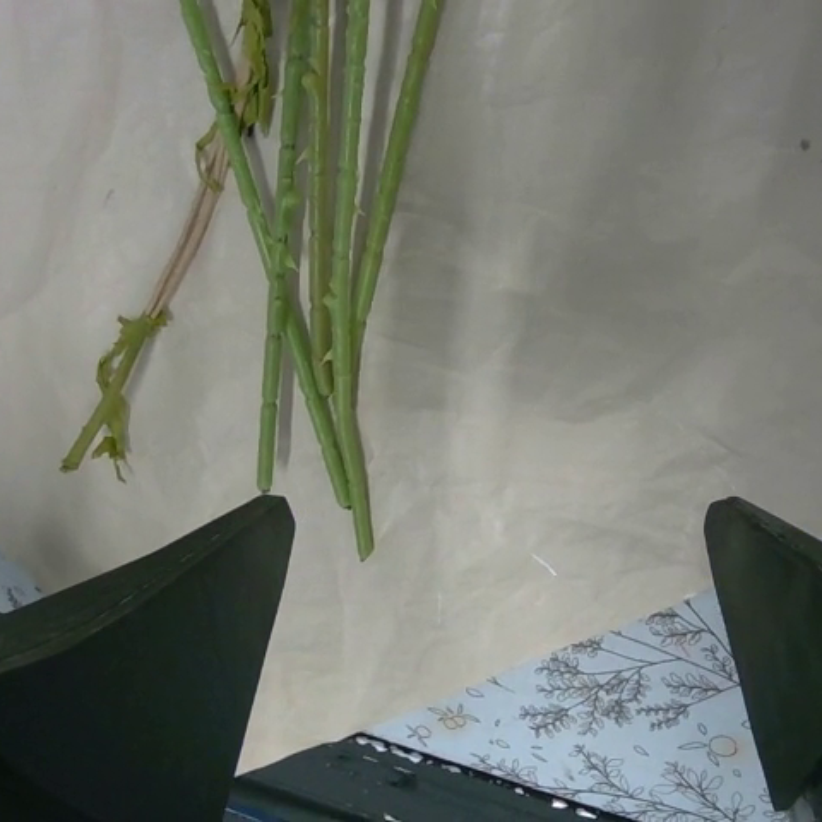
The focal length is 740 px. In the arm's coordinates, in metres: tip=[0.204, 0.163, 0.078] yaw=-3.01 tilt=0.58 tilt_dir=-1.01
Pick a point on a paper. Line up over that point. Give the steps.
Paper: pixel (704, 312)
Spot straight below the gripper: (566, 398)
Offset right in the picture ≈ 0.037 m
Offset up in the picture ≈ 0.026 m
Picture right, in the arm's axes = (cos(yaw), sin(yaw)) = (cos(-3.01), sin(-3.01)) = (-0.991, -0.131)
Picture up, in the arm's axes = (-sin(yaw), cos(yaw)) = (0.131, -0.991)
Move = offset right × picture right + offset up × picture up = 0.037 × (-0.991, -0.131) + 0.026 × (0.131, -0.991) = (-0.033, -0.031) m
New position = tip + move = (0.204, 0.163) + (-0.033, -0.031) = (0.171, 0.132) m
Length of the move = √((-0.033)² + (-0.031)²) = 0.045 m
Already lined up (within 0.02 m)? 0.045 ≥ 0.02, so no
